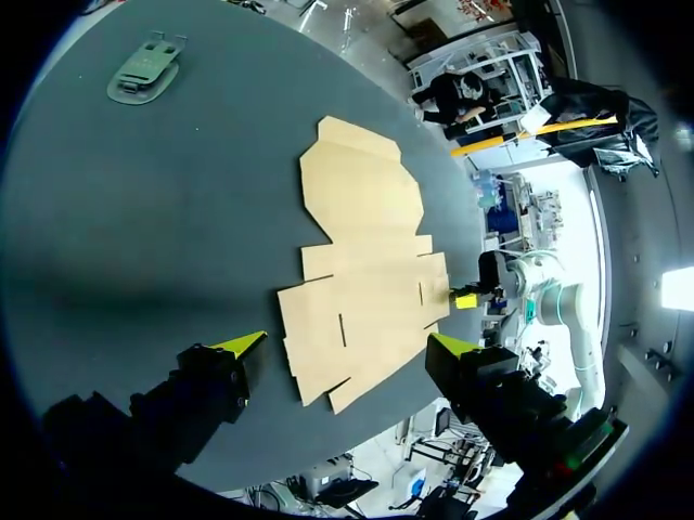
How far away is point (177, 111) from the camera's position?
14.8 centimetres

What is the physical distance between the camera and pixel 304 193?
250mm

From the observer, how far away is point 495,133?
284.3 cm

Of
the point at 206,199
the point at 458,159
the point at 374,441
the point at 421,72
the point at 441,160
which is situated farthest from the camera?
the point at 458,159

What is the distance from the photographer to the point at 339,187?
0.945 feet

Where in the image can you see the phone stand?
(144, 68)

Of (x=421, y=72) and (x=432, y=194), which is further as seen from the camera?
(x=421, y=72)

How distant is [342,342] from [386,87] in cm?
250.9

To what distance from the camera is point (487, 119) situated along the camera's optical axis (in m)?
2.583

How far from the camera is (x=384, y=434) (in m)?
1.431

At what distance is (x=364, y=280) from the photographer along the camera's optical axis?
305mm

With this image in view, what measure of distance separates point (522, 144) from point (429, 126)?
194.9 centimetres

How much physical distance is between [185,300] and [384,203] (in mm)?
299

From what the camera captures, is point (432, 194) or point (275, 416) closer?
point (275, 416)

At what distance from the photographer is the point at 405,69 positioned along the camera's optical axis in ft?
7.724

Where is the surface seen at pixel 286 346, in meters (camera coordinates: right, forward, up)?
(-0.064, 0.217, -0.095)

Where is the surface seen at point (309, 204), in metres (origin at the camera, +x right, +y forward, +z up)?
(-0.045, 0.254, 0.057)

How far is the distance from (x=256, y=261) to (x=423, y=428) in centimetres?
204.7
